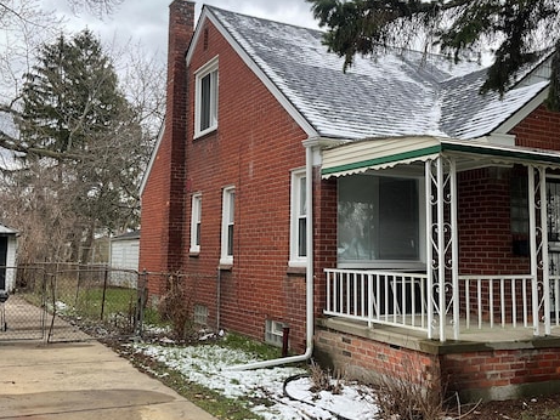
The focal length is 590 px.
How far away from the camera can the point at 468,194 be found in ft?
29.8

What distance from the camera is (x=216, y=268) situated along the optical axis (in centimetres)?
1233

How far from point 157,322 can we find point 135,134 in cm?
1904

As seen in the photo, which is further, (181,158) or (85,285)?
(85,285)

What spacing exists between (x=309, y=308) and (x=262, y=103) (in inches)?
156

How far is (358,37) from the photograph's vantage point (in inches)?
297

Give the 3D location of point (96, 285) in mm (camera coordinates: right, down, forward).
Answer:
(-6774, 2788, 22296)

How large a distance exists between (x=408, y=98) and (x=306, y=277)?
14.8 feet

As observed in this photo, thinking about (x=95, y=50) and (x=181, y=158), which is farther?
(x=95, y=50)

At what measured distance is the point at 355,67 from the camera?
12.2 meters

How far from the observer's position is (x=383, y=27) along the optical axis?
7.55 meters

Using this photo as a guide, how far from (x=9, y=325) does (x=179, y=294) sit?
198 inches

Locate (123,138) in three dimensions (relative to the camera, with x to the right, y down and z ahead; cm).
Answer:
(-789, -360, 2992)

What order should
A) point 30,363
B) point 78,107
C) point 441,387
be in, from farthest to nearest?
1. point 78,107
2. point 30,363
3. point 441,387

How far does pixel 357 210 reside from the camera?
9482 millimetres

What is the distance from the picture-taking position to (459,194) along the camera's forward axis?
9.23m

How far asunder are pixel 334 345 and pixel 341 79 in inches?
211

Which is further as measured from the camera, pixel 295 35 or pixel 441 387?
pixel 295 35

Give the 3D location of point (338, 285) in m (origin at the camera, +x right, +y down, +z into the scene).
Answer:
(0.89, 1.15, 8.99)

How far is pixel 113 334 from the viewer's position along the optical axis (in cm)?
1173

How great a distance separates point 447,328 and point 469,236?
2.05 metres

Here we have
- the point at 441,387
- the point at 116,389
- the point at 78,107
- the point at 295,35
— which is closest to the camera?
the point at 441,387

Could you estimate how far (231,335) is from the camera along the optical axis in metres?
11.2
